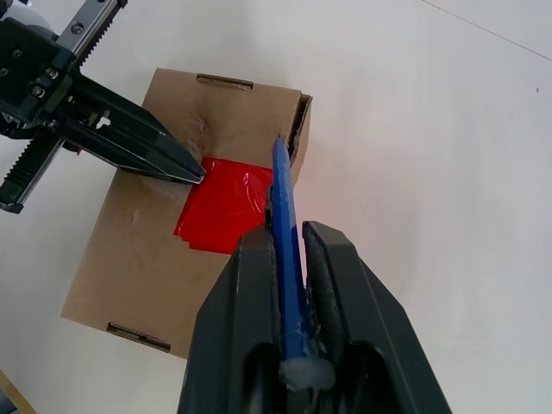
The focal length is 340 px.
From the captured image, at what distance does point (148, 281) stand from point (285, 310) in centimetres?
10.8

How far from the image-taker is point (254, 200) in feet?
0.522

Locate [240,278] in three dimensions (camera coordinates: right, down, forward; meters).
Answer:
(-0.006, 0.014, 0.067)

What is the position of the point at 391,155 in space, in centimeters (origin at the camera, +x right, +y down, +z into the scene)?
(8.2, -3.5, 23.5)

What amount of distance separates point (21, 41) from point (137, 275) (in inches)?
4.30

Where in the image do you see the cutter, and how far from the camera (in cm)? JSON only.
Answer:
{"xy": [286, 234], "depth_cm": 8.5}

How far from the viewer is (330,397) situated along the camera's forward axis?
60 millimetres

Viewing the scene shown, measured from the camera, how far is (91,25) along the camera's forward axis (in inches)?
6.13

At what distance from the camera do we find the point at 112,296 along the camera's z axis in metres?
0.155

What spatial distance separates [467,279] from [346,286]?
0.181 metres

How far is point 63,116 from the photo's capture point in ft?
0.504

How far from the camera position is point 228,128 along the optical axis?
17.2 centimetres

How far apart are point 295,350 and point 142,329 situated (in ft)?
0.365

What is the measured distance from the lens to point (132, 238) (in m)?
0.162

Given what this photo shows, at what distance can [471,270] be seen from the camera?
0.210m

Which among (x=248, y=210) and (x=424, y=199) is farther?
(x=424, y=199)

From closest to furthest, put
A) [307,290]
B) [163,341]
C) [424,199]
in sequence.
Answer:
1. [307,290]
2. [163,341]
3. [424,199]

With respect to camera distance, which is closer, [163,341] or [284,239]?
[284,239]
